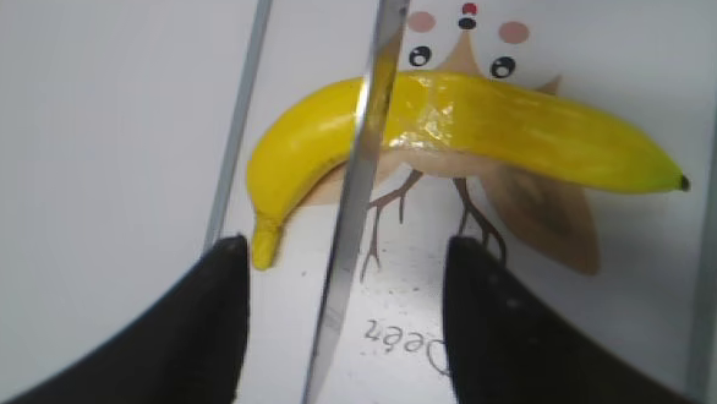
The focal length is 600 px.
[request] Robot, is the plastic banana seen at (563, 140) under 10 in from your finger tips?
[reply] Yes
